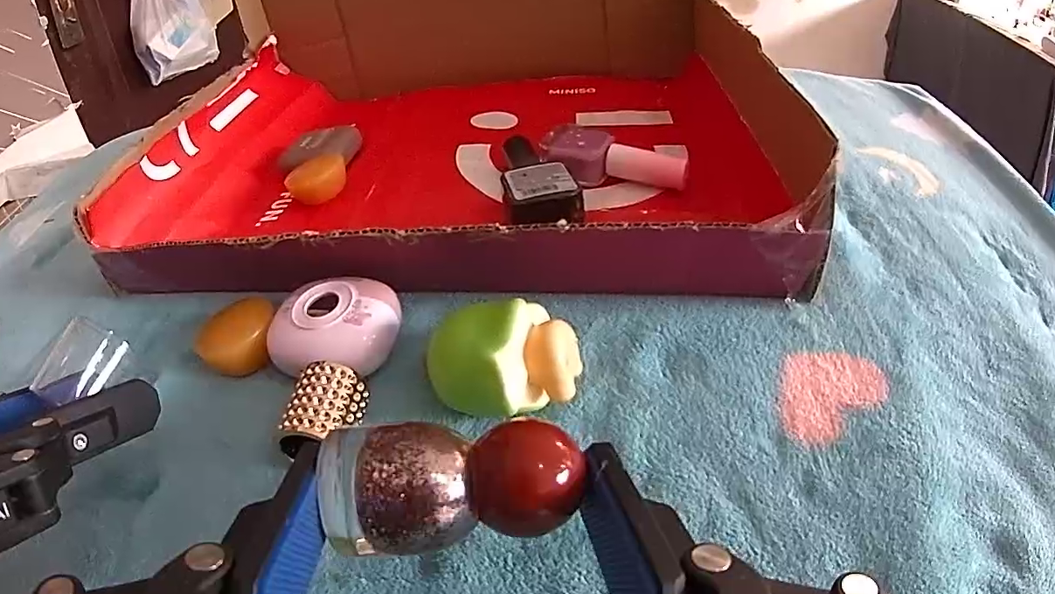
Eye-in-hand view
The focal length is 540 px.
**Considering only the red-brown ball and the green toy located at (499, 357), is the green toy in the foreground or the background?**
the background

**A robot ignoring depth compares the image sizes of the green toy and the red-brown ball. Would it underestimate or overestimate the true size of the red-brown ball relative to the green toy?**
overestimate

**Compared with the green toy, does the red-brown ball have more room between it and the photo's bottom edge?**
no

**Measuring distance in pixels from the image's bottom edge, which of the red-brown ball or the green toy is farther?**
the green toy

